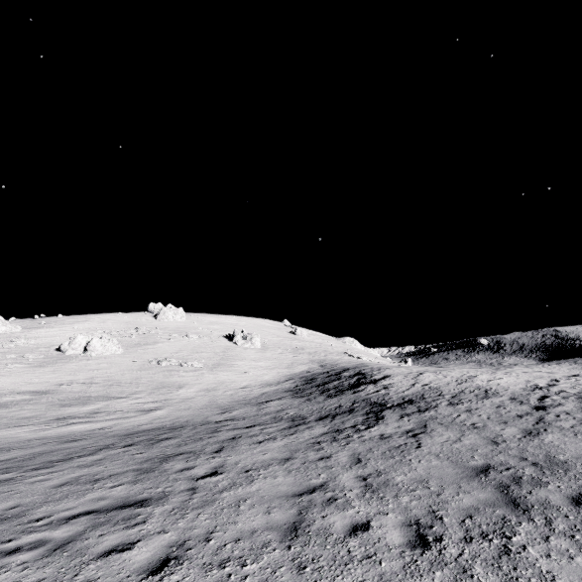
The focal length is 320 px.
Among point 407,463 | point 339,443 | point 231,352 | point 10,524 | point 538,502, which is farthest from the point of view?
point 231,352

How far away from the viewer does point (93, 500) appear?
758 centimetres

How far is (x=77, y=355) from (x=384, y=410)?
41.0 m

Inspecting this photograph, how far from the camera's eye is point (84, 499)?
767 centimetres

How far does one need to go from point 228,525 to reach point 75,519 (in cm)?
336

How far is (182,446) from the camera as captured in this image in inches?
479

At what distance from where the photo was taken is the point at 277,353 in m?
56.2

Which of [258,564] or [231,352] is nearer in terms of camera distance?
[258,564]

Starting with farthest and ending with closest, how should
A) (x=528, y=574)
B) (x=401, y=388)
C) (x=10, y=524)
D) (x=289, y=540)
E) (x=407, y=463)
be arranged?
(x=401, y=388), (x=407, y=463), (x=10, y=524), (x=289, y=540), (x=528, y=574)

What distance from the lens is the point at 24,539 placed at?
19.3 ft

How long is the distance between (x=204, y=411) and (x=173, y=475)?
12327 millimetres

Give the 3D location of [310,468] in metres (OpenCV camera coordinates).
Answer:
(0.54, 4.91, 8.83)

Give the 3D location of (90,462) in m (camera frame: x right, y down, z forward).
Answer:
(-6.78, 5.83, 10.80)

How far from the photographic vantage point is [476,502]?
6.23 metres

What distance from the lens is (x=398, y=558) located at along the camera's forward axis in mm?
4795

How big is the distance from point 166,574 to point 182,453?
22.8ft

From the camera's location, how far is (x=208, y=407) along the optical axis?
22543mm

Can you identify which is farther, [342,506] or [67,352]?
[67,352]

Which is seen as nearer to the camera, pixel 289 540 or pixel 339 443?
pixel 289 540

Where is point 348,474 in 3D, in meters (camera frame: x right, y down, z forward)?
(1.47, 4.73, 8.23)

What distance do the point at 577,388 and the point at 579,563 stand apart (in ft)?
51.6

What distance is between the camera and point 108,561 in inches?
201

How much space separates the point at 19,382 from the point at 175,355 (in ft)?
61.7
